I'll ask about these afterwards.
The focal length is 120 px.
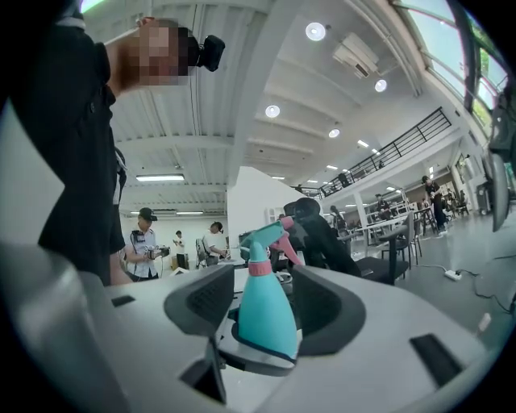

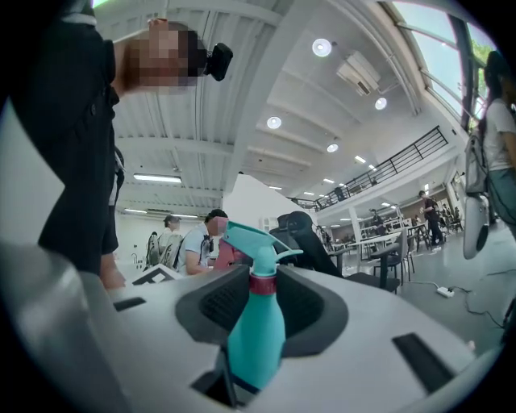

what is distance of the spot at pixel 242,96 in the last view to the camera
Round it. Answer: 125cm
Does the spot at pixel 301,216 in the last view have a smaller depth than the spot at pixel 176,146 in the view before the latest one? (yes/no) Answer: yes
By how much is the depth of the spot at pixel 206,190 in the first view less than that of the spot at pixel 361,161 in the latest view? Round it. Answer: 200cm
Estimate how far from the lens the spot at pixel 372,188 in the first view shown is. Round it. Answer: 463cm
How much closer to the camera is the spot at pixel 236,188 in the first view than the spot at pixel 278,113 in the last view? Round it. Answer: 65cm
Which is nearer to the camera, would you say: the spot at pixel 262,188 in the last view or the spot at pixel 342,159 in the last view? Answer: the spot at pixel 262,188 in the last view
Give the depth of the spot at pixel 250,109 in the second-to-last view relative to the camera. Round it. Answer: 133cm
